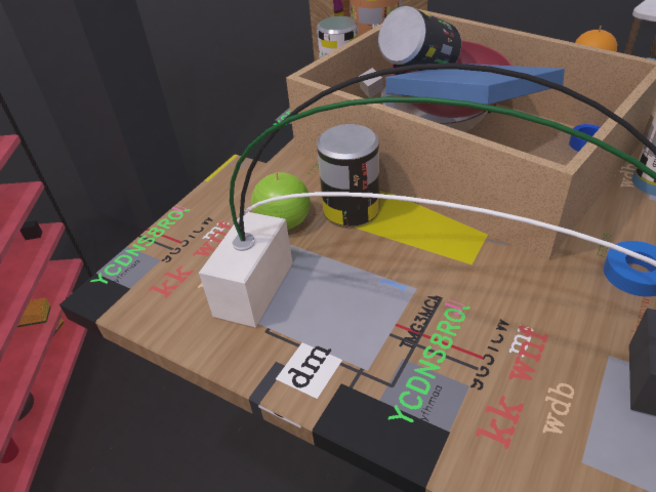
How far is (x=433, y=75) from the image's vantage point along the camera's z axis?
0.721 m

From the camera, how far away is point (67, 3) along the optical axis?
1526 mm

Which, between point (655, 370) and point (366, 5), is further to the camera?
point (366, 5)

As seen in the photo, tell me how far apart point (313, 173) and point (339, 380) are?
351mm

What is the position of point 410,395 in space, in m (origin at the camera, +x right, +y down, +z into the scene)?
(0.078, 0.141, 0.526)

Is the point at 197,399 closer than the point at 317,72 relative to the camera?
No

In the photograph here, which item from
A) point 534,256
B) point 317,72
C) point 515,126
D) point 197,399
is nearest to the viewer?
point 534,256

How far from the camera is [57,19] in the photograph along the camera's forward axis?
1.591 m

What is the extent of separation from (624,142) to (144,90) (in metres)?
1.521

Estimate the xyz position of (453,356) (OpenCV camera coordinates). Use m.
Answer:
(0.125, 0.110, 0.555)

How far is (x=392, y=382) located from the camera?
537mm

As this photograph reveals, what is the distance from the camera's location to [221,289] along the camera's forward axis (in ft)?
1.874

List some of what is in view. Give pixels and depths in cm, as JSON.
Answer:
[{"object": "box", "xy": [472, 83], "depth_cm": 63.5}, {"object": "cube", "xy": [371, 84], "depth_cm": 83.2}, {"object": "can", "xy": [349, 173], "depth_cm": 64.9}]

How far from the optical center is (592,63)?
77.0 centimetres

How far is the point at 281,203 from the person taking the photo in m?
0.667

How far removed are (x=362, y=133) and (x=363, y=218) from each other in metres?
0.105

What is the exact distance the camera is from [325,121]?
0.763m

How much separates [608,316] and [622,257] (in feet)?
0.249
